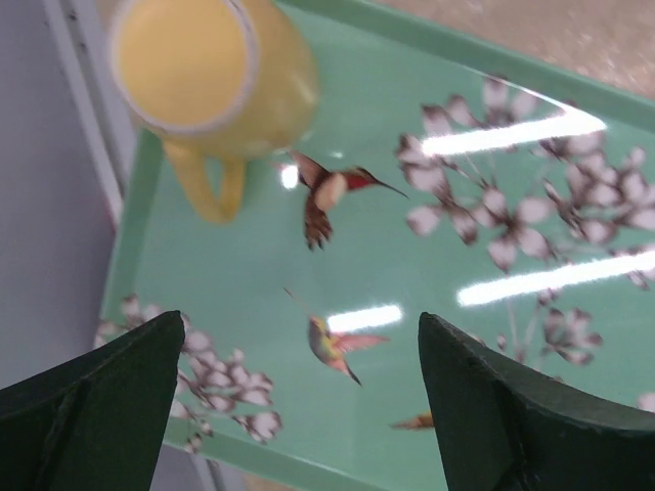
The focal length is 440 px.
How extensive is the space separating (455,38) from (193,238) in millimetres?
192

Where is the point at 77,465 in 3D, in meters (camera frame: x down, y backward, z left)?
(0.042, -0.082, 0.047)

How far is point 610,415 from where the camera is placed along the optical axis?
0.216 feet

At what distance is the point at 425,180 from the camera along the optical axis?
25.9cm

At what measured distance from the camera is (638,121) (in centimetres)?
24.1

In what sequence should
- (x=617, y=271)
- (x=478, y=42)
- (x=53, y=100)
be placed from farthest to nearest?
1. (x=53, y=100)
2. (x=617, y=271)
3. (x=478, y=42)

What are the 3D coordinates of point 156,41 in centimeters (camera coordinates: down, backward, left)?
(-7.2, -15.4, 6.0)

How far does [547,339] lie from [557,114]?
5.40 inches

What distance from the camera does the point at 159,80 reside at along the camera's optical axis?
0.157 metres

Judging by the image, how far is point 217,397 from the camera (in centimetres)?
30.8

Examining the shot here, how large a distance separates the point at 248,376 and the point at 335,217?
0.419 ft

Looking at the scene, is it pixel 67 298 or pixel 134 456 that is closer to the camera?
pixel 134 456

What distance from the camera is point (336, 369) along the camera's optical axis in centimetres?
29.5

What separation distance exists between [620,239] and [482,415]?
8.80 inches

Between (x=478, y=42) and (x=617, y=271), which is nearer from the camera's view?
(x=478, y=42)

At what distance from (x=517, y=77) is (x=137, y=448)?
246 mm

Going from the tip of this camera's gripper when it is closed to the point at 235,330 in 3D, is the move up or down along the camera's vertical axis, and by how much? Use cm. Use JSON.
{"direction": "down", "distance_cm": 3.2}

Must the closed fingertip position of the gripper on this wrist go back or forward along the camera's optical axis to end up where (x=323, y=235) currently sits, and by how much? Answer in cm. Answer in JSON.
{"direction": "forward", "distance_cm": 12.4}

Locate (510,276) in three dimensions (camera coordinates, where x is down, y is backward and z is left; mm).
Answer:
(19, -269, -112)

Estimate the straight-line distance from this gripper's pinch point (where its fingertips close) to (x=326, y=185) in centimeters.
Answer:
13.2

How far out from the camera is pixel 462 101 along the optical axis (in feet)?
0.809

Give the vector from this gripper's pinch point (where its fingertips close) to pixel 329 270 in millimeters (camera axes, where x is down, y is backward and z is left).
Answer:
(-10, -129, -10)

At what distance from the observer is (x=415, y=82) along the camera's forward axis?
9.69 inches

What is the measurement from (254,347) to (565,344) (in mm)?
201

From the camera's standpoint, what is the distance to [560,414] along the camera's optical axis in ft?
0.215

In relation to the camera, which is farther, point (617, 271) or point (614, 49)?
point (617, 271)

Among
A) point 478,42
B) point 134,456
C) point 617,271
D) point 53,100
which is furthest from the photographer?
point 53,100
